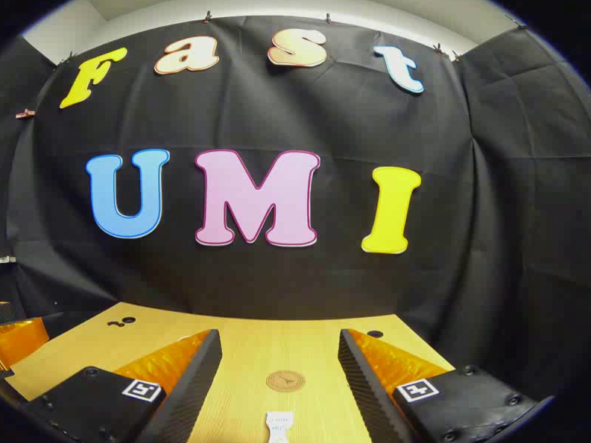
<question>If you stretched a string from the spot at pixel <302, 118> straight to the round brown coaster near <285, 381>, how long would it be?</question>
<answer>About 79.8 cm</answer>
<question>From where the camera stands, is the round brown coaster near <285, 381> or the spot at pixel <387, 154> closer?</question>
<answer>The round brown coaster near <285, 381></answer>
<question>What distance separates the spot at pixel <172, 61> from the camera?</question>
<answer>About 58.3 cm</answer>
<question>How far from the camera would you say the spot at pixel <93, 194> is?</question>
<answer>About 58.1 cm</answer>
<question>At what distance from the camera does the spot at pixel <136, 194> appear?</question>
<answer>About 62.0 cm</answer>
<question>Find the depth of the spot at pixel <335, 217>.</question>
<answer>About 70.3 cm</answer>
